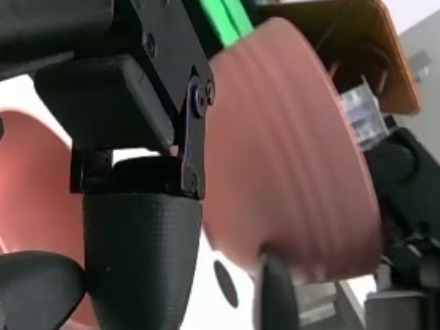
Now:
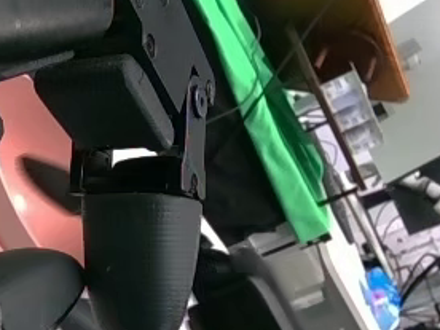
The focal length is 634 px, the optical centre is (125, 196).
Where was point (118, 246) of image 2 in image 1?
moved
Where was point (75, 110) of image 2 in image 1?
on the gripper
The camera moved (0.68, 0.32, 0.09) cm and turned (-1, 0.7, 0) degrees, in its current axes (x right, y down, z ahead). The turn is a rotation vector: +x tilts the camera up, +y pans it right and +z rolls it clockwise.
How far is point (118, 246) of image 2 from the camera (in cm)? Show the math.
Same point in image 1: it moved, so can't triangulate
Depth by eye ~ 13.5 cm
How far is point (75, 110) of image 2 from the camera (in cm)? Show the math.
Same point in image 1: it moves with the camera, so can't triangulate
Depth by eye ~ 13.0 cm
